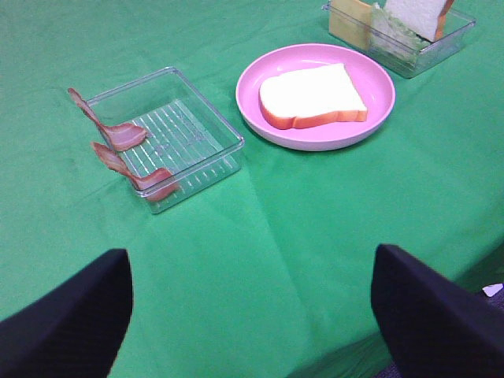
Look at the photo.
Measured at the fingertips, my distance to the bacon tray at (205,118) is 41.6 cm.
